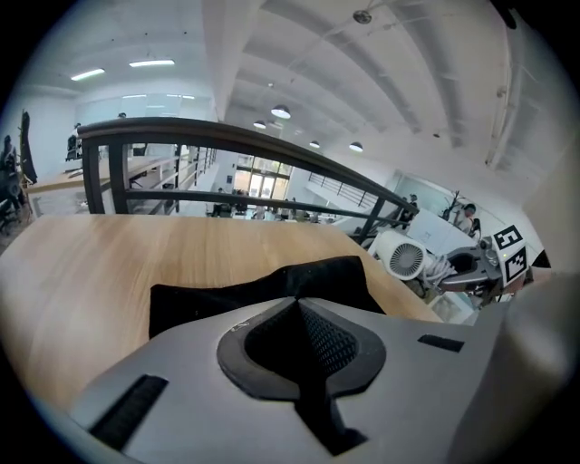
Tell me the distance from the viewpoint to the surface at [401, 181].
Roughly 501.9 centimetres

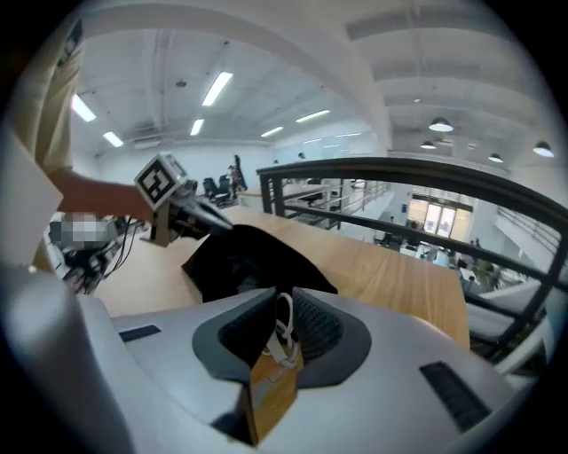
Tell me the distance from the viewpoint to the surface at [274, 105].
Roughly 396.2 centimetres

